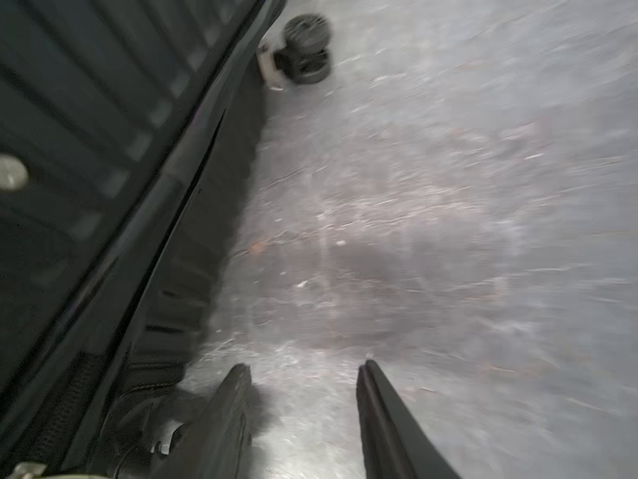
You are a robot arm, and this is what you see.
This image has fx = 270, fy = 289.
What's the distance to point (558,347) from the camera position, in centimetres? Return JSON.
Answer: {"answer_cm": 19.2}
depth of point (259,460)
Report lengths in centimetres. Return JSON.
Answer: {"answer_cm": 19.4}
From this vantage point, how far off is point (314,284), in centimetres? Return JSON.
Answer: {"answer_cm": 23.2}
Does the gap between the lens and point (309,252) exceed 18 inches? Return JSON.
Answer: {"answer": false}
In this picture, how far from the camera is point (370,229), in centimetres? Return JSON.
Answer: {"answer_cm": 24.0}
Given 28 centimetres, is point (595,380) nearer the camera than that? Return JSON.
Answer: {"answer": true}
